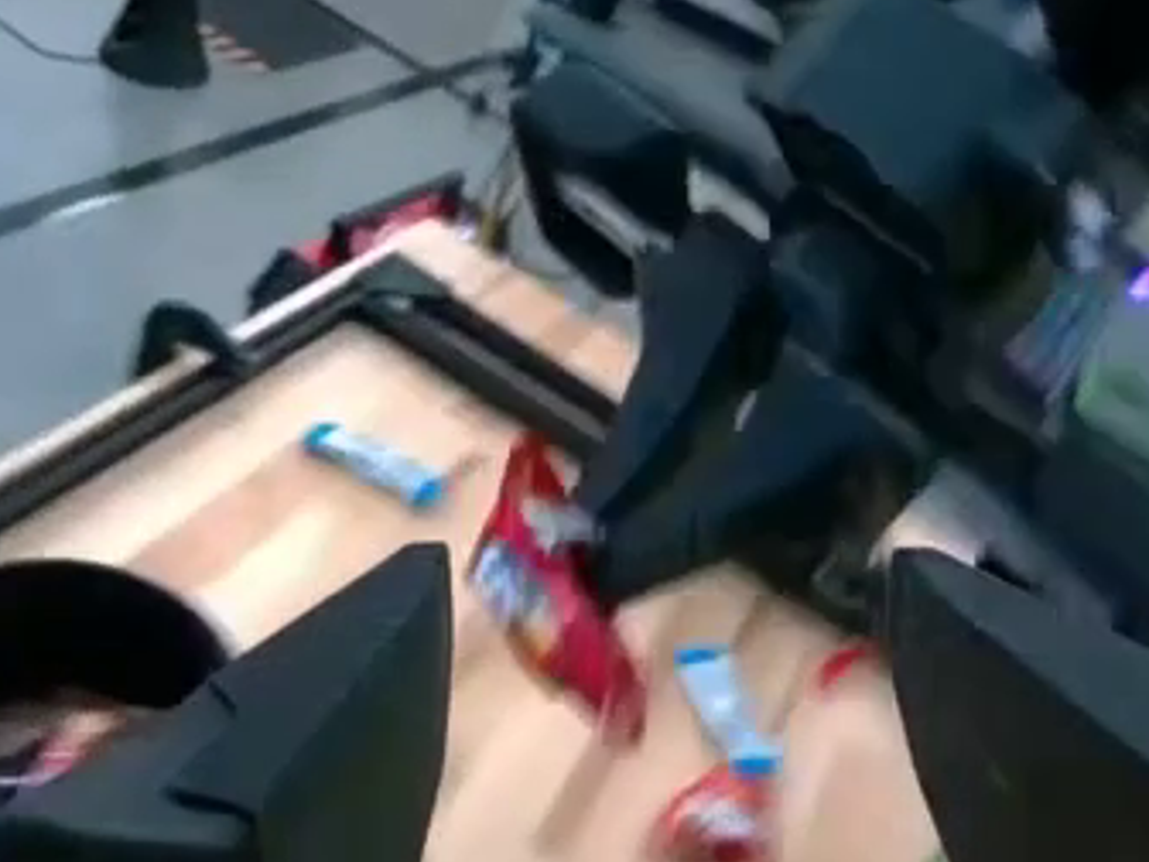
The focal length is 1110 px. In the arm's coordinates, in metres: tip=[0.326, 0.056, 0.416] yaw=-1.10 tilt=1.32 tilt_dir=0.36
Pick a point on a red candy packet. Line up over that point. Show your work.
Red candy packet: at (531, 549)
Going straight down, the gripper lands: below the image
Error right in the image ≈ 0.012 m
Error up in the image ≈ 0.087 m
Image right, in the arm's axes = (cos(yaw), sin(yaw)) = (cos(-1.10), sin(-1.10)) = (0.454, -0.891)
Image up, in the arm's axes = (-sin(yaw), cos(yaw)) = (0.891, 0.454)
Move = error right × image right + error up × image up = 0.012 × (0.454, -0.891) + 0.087 × (0.891, 0.454) = (0.083, 0.029) m
Target = tip + move = (0.326, 0.056) + (0.083, 0.029) = (0.409, 0.085) m
Length of the move = √(0.083² + 0.029²) = 0.088 m
Lined up before the move (within 0.02 m)? 0.088 ≥ 0.02, so no
